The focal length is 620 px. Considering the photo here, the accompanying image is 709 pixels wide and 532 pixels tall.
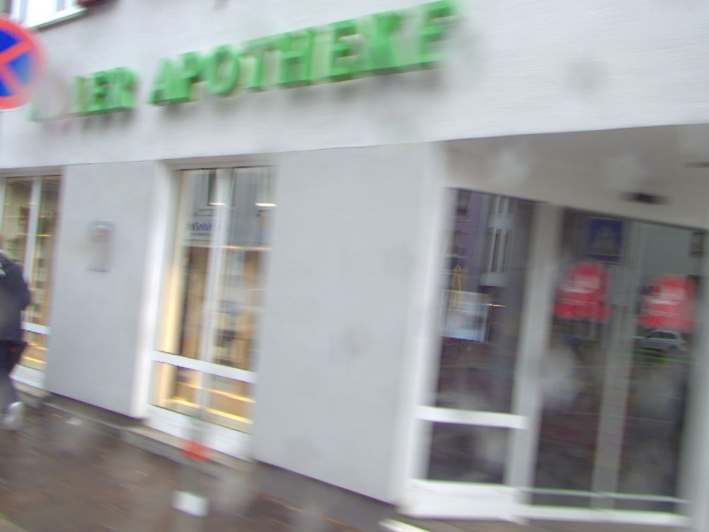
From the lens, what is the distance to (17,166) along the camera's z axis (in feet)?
22.9

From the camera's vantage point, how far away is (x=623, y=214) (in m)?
4.20

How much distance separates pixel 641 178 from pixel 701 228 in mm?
638

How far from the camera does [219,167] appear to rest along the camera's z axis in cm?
530

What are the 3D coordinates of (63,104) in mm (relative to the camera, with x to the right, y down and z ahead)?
(-2841, -1511, 6328)

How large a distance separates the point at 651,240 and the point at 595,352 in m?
2.20

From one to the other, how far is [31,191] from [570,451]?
21.7 feet

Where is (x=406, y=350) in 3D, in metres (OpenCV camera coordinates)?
(0.33, 0.51, 3.78)

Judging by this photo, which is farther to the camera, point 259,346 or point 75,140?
point 75,140

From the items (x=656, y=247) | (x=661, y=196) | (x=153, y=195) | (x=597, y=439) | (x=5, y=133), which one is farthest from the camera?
(x=656, y=247)

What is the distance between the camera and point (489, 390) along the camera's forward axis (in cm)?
730

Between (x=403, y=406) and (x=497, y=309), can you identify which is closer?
(x=403, y=406)

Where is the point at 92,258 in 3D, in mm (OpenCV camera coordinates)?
(-2427, -53, 5865)

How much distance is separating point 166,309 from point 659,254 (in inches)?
237

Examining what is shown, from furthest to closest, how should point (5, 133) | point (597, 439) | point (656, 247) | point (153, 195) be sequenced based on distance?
point (656, 247)
point (5, 133)
point (597, 439)
point (153, 195)

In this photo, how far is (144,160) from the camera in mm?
5632

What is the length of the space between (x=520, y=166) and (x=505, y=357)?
364 centimetres

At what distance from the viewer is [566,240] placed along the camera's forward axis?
8.44m

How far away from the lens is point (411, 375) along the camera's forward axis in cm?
376

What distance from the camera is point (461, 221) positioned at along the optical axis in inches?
352

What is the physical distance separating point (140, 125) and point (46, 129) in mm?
1632

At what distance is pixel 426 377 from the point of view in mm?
3912
